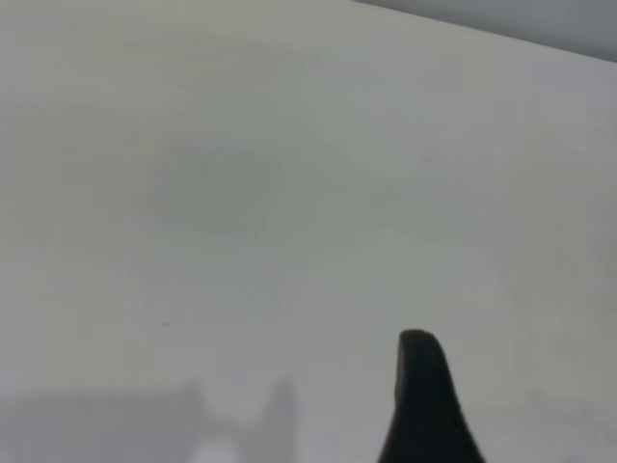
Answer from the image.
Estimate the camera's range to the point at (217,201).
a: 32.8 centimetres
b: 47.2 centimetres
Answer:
a
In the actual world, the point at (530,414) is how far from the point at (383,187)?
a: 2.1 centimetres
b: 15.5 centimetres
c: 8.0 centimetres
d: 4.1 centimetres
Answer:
b
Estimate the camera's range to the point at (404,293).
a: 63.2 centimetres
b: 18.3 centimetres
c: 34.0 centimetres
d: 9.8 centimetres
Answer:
c
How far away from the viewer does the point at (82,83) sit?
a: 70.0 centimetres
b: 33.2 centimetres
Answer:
b
